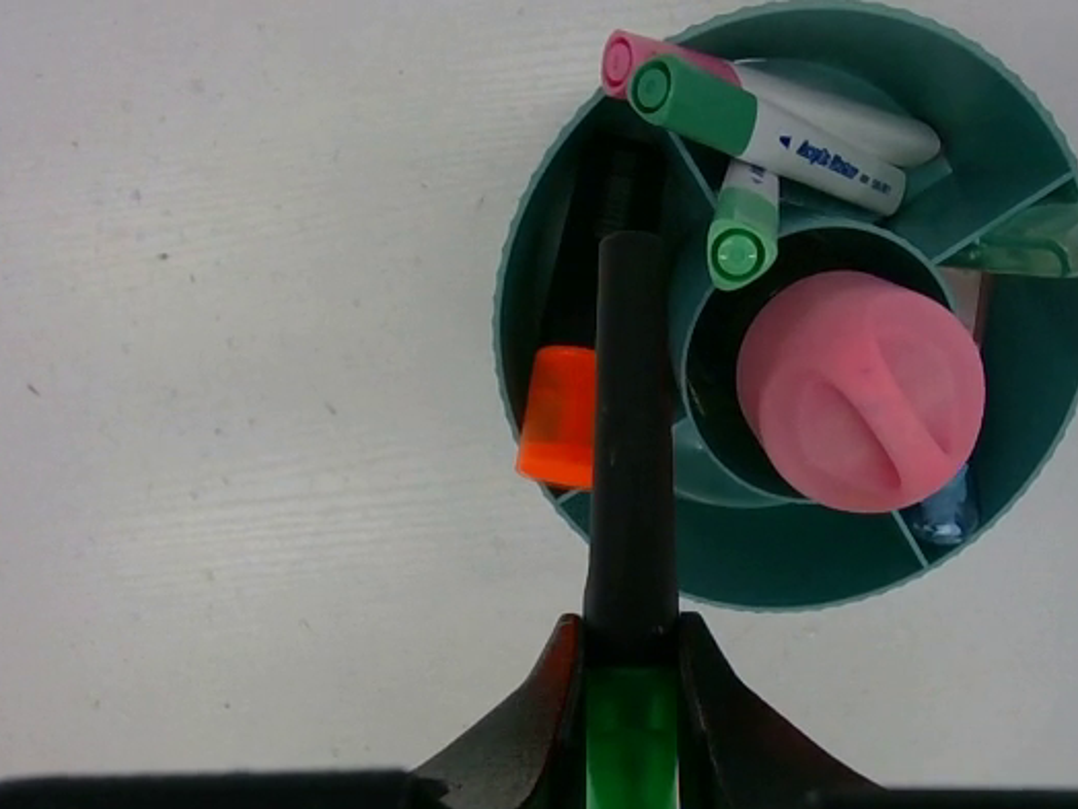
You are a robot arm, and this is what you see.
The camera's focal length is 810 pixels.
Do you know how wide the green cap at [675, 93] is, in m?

0.013 meters.

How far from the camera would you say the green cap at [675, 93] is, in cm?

15.1 centimeters.

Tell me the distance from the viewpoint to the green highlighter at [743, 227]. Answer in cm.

13.7 centimeters.

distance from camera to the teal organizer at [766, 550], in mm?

250 millimeters.

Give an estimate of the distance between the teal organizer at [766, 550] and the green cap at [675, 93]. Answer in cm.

13.8 centimeters.

